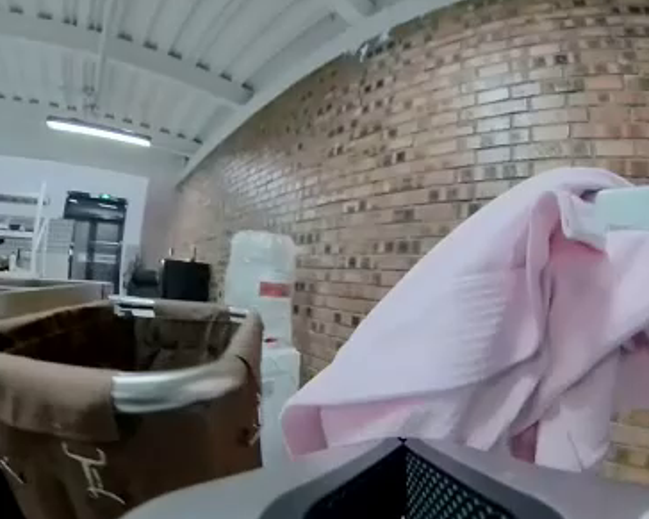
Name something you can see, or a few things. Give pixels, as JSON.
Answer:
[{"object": "garment", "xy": [539, 316]}]

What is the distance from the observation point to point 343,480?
62mm

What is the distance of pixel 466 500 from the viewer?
4.9 cm

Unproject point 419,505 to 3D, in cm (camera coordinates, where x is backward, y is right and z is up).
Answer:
(-6.8, 3.0, -8.9)

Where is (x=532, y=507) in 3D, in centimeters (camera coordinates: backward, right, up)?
(-3.4, 4.6, -5.9)

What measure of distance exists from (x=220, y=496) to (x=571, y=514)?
0.094 metres

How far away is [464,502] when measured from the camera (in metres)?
0.049

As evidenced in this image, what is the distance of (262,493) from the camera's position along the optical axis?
60 millimetres

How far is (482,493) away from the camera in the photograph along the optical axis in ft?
0.148

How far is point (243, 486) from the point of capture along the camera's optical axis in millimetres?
64

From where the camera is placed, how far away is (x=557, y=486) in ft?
0.130

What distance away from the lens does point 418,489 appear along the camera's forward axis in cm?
7.1
